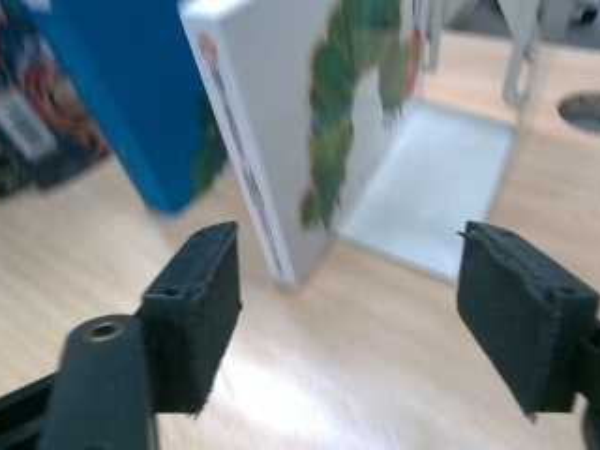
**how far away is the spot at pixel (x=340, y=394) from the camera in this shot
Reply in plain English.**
It's roughly 16.4 centimetres from the lens.

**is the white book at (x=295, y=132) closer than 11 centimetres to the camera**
No.

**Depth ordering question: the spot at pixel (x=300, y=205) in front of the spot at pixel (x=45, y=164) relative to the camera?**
Yes.

